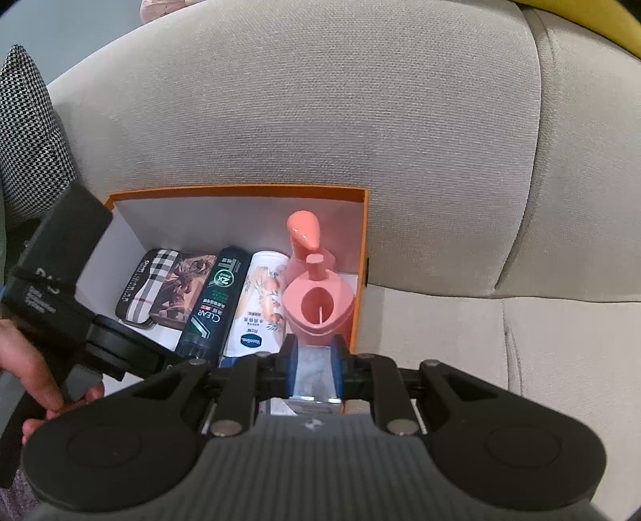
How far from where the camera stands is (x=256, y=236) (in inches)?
11.52

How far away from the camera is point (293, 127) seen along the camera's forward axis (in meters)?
0.24

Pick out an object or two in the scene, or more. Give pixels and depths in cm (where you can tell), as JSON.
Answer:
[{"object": "beige sofa", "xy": [360, 120], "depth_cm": 23.0}, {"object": "clear plastic cube", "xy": [312, 372]}]

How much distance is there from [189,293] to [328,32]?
0.28 m

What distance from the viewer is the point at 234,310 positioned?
286 mm

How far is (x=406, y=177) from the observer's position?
0.813 ft

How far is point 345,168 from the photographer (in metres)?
0.25

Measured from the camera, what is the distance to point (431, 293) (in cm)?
31.3

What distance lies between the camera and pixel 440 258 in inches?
11.26

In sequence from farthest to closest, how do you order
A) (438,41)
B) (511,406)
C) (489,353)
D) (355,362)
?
1. (489,353)
2. (438,41)
3. (355,362)
4. (511,406)

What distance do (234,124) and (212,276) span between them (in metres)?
0.15

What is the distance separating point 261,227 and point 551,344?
0.32 meters

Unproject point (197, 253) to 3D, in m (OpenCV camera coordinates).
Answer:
(-0.146, -0.022, 0.336)

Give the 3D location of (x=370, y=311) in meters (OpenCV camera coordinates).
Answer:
(0.050, 0.038, 0.290)

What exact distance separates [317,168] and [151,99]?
191mm

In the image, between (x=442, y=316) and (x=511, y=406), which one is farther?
(x=442, y=316)

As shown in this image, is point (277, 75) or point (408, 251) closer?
point (277, 75)

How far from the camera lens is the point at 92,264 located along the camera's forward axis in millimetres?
261
